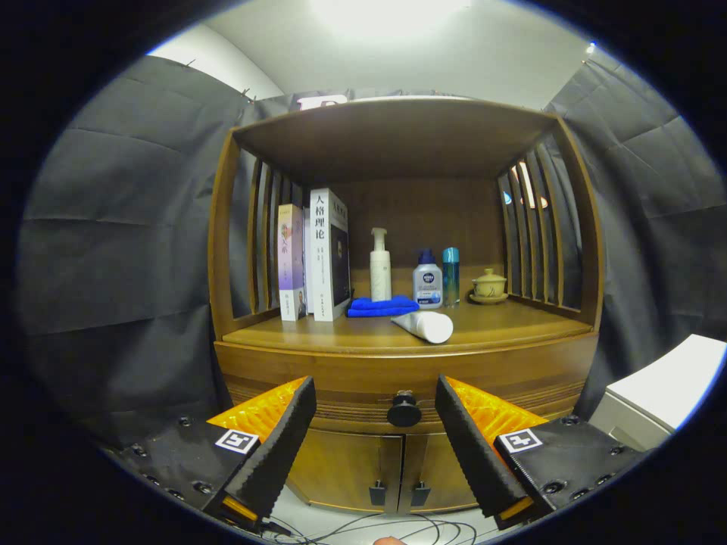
1. how far away is the surface at (448, 352) from the camera in this shot
251 millimeters
2. Can you see the small lidded cup? Return a boolean.
True
3. Locate any countertop stand upright books and estimate the distance from the camera (mm).
(315, 257), 431 millimeters
4. depth from camera for the surface at (569, 393)
207 millimeters
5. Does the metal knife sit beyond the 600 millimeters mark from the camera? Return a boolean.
No metal knife visible
